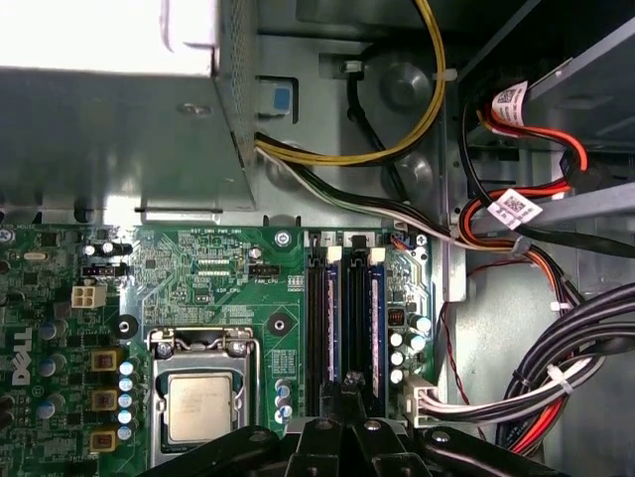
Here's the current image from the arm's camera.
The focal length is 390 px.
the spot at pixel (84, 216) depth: 19.5 centimeters.
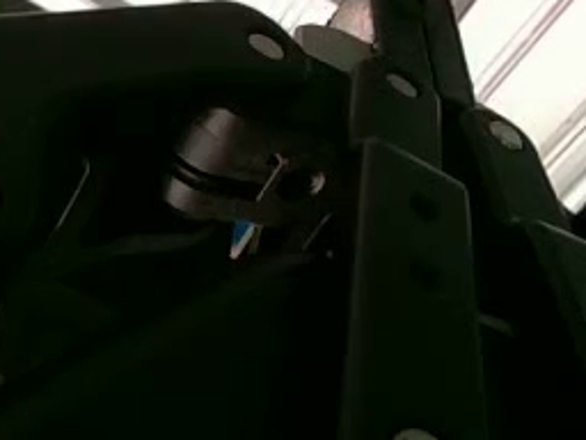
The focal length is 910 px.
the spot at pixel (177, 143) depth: 10.7 centimeters.
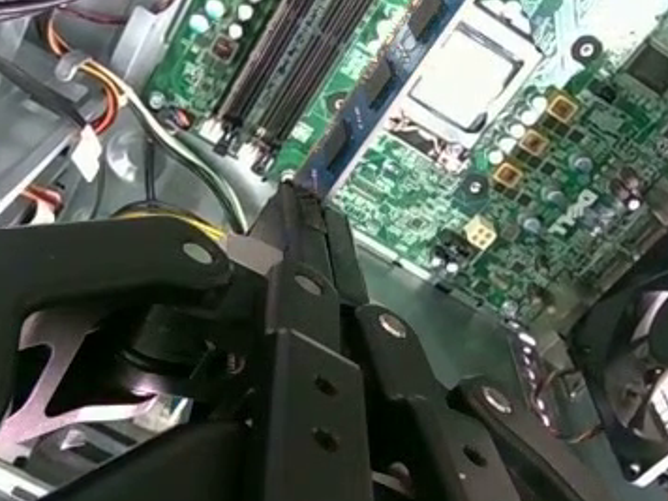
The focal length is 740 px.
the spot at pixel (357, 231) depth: 37.7 centimeters.
